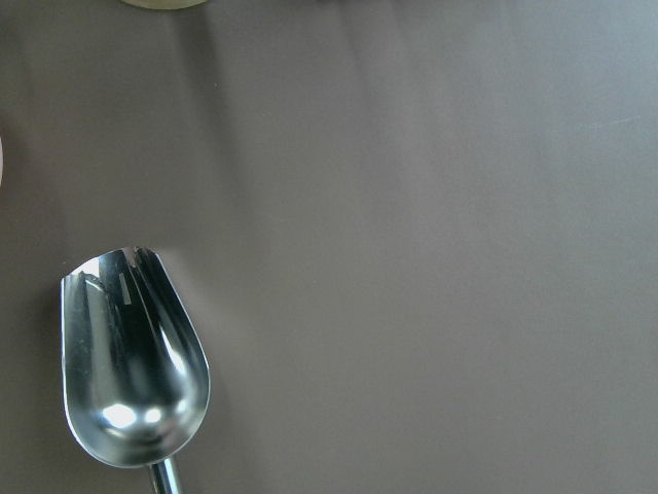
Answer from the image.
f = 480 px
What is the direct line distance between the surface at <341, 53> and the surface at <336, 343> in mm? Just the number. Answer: 220
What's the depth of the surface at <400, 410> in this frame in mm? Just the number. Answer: 364
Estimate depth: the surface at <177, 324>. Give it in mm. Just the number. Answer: 329
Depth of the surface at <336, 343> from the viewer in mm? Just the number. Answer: 361
